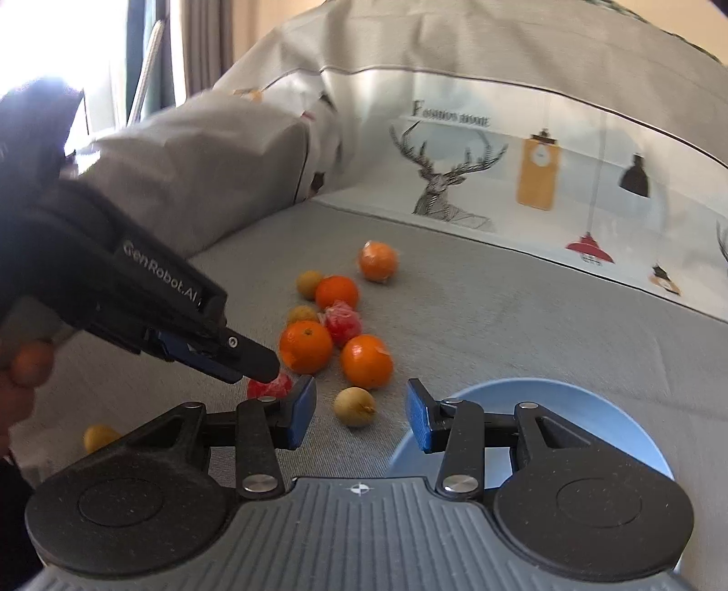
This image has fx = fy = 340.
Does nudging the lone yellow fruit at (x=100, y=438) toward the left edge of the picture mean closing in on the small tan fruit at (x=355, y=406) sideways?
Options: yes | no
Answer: no
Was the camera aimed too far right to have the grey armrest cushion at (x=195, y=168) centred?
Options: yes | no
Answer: yes
